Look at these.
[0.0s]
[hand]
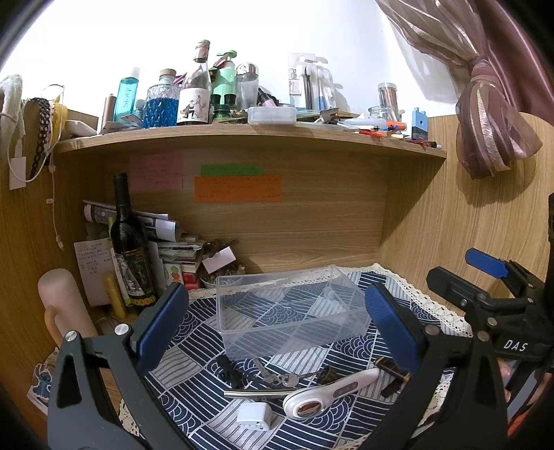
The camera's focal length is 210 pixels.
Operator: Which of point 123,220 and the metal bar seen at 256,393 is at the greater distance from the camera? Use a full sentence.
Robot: In this photo, of point 123,220 and the metal bar seen at 256,393, the more distant one is point 123,220.
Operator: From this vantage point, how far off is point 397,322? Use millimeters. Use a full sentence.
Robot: From the viewpoint of this photo, point 397,322 is 74 mm away.
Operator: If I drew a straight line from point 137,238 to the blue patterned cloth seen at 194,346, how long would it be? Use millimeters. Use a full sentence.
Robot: The straight-line distance between point 137,238 and the blue patterned cloth seen at 194,346 is 207 mm.
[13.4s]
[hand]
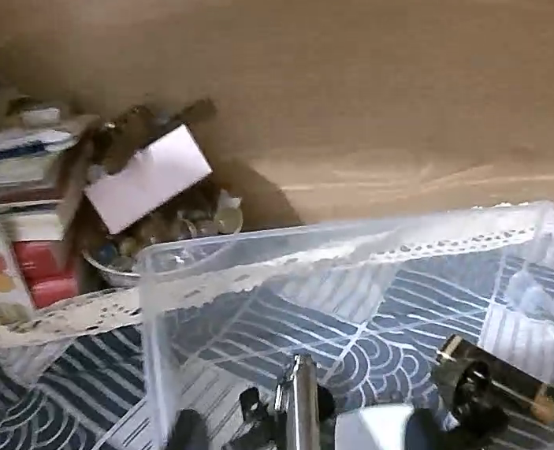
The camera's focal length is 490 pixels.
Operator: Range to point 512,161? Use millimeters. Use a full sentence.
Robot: Judging by eye, point 512,161 is 401 mm from the camera.
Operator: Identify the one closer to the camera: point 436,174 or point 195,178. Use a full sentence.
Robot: Of point 436,174 and point 195,178, the camera is closer to point 195,178.
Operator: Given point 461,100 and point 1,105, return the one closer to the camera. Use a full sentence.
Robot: Comparing how far point 461,100 and point 1,105 are from the camera, the nearer is point 1,105.
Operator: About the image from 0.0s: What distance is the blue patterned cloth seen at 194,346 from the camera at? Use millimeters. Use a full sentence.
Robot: The z-distance from the camera to the blue patterned cloth seen at 194,346 is 293 mm.
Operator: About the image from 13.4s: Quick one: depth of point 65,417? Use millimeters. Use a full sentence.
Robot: The scene depth at point 65,417 is 218 mm.
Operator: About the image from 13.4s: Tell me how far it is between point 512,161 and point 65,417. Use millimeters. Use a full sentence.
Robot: The Euclidean distance from point 512,161 to point 65,417 measures 403 mm.
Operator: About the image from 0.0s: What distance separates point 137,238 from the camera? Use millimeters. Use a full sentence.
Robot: The photo places point 137,238 at a depth of 307 mm.
